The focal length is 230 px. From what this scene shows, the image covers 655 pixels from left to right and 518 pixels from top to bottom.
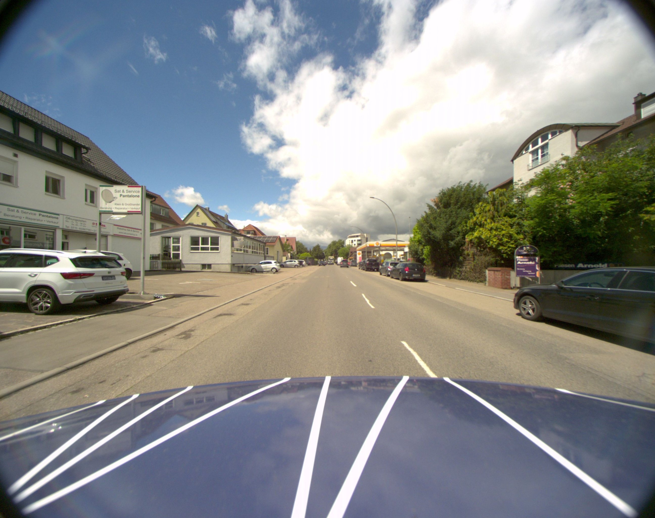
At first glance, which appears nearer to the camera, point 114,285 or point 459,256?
point 114,285

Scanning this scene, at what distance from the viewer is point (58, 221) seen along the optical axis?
533 inches

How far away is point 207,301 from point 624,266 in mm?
20869

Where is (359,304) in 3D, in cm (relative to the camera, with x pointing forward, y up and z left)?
(869, -161, -118)

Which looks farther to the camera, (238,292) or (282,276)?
(282,276)

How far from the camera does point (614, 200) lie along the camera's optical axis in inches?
415

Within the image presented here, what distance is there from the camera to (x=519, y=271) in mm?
12239

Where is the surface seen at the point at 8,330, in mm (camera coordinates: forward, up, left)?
(4982, -1494, 6937)

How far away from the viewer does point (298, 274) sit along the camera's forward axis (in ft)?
87.9

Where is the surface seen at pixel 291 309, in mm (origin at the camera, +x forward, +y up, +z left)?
(7992, -1654, 1284)

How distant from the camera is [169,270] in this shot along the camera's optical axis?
877 inches

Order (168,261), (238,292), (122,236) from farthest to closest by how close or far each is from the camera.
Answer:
1. (168,261)
2. (122,236)
3. (238,292)

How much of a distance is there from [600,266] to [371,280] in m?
12.5

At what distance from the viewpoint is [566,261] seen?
1195 centimetres

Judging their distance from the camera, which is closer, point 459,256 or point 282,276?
point 459,256

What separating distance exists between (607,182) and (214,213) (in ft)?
185

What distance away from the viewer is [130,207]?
8276mm

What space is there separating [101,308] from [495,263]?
57.3 ft

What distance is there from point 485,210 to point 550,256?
4.16 m

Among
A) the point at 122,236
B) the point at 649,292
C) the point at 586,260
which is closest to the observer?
the point at 649,292

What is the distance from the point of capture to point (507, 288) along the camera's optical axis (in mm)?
12005

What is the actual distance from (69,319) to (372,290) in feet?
36.9

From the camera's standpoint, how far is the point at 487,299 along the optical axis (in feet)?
32.4
